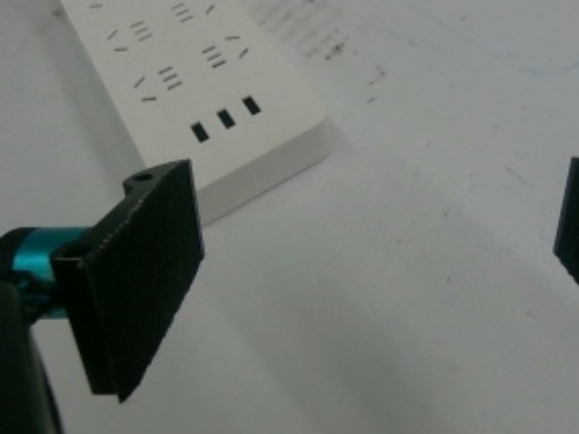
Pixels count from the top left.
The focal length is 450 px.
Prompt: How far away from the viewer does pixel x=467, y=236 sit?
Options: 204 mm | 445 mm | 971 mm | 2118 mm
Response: 204 mm

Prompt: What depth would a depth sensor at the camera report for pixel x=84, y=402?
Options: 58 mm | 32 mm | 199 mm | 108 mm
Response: 199 mm

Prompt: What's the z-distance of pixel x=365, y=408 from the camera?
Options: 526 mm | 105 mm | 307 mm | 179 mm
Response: 179 mm

